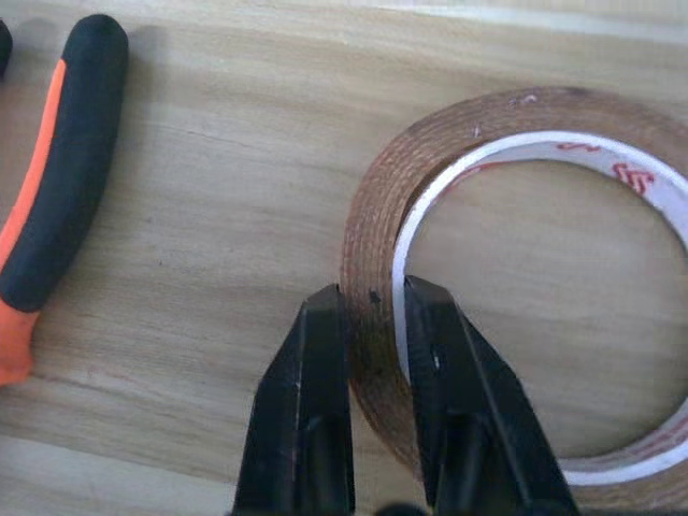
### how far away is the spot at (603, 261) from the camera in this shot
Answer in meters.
0.108

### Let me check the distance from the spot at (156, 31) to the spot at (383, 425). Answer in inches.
5.2

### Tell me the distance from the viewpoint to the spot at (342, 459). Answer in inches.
2.5

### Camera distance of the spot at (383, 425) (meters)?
0.091

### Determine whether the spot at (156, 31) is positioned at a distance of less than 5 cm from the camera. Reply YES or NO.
NO.

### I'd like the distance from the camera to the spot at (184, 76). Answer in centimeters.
12.5

